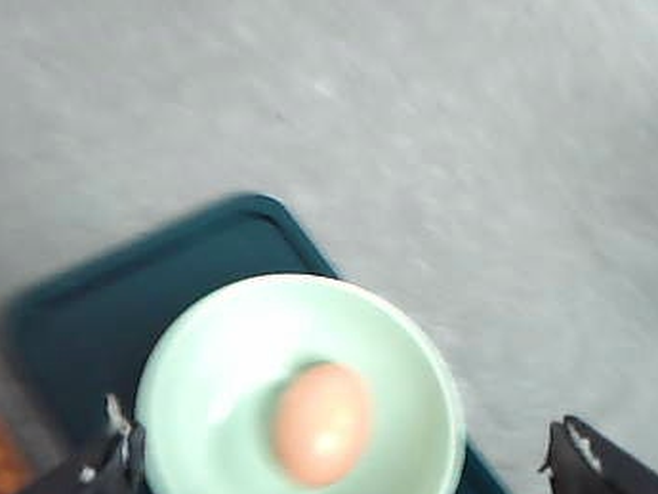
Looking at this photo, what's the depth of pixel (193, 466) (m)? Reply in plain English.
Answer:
Around 0.392 meters.
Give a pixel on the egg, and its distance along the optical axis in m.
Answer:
(325, 422), 0.404 meters
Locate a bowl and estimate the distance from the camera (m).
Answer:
(218, 441), 0.413 meters
